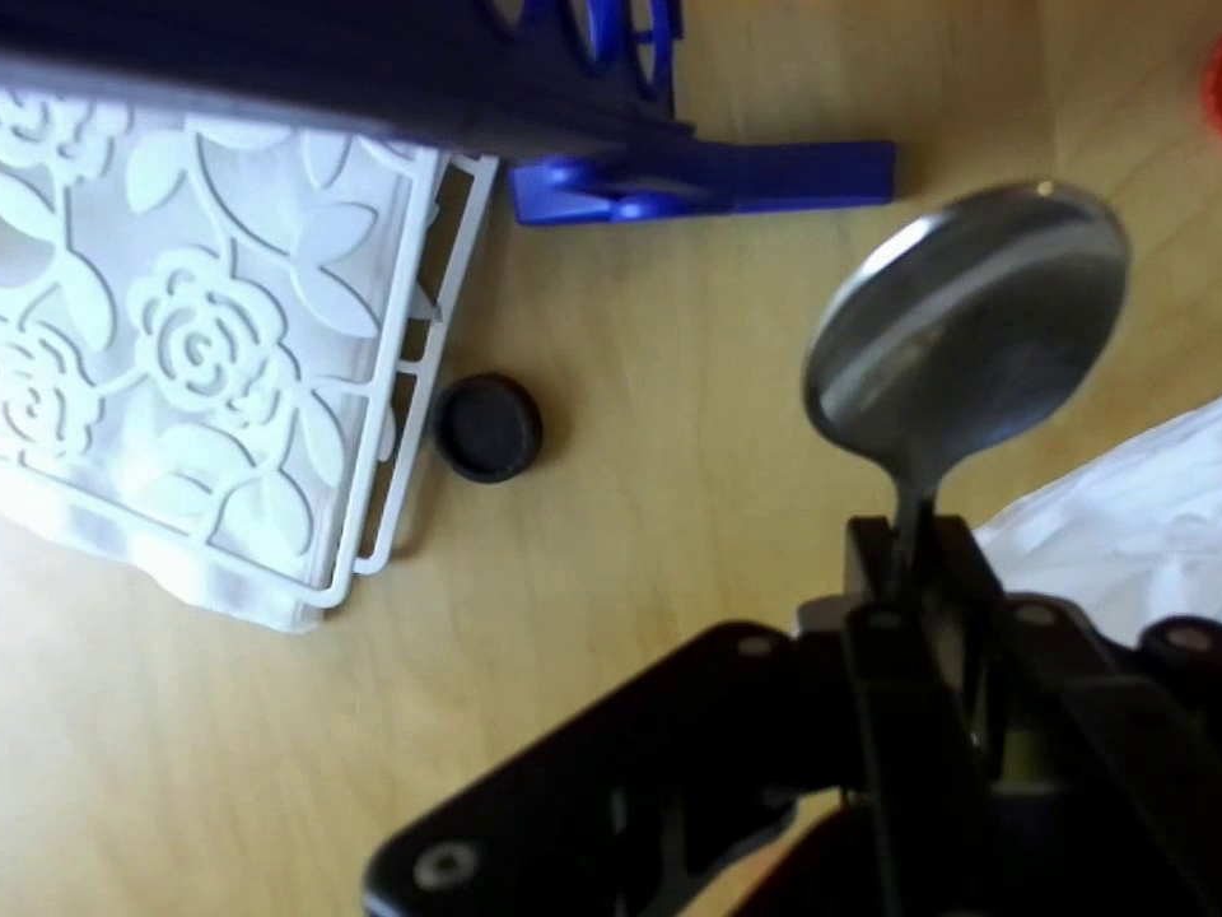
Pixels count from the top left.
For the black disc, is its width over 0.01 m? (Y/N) Y
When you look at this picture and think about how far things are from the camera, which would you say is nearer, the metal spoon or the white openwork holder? the metal spoon
